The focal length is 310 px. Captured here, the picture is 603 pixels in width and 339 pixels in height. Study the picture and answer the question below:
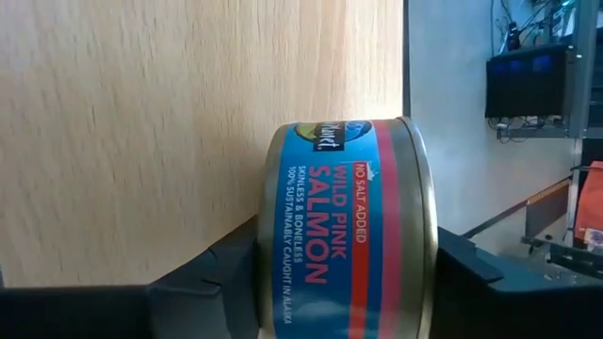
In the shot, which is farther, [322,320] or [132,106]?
[132,106]

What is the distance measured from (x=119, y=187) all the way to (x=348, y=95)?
123mm

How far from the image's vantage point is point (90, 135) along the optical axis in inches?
4.12

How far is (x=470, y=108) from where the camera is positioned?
224.7 centimetres

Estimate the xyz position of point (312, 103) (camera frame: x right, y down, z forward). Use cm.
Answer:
(0.3, -3.5, 16.1)

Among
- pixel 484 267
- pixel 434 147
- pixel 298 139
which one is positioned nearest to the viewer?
pixel 484 267

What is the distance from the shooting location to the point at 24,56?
0.093 m

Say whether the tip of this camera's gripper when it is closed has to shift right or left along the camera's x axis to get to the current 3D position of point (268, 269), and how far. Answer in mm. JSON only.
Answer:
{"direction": "left", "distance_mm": 20}

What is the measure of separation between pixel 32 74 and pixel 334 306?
11.3 centimetres

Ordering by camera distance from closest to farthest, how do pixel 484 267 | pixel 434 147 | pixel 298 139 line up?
pixel 484 267 < pixel 298 139 < pixel 434 147

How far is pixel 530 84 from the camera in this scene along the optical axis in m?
2.186

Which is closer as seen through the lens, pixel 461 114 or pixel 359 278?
pixel 359 278

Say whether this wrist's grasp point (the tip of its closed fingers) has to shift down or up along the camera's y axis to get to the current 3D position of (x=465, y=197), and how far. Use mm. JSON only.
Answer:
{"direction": "down", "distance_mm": 195}

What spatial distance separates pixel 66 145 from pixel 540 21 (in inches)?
129.34

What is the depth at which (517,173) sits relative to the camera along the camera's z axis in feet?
9.470

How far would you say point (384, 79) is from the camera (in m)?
0.192

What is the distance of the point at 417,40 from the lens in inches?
71.60

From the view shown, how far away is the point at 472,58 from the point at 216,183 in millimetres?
2545

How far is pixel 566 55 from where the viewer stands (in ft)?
6.635

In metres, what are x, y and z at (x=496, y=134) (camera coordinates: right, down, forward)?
(1.578, -0.294, 2.540)

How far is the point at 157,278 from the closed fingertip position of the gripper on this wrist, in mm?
76

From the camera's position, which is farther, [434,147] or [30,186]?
[434,147]

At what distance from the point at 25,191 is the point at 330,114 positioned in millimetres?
131

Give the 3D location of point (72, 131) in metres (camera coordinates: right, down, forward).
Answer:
(-0.079, -0.013, 0.101)

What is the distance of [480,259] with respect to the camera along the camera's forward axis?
0.068m

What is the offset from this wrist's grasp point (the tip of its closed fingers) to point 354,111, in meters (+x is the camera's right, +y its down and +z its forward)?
(0.017, -0.052, 0.071)

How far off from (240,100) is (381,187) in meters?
0.083
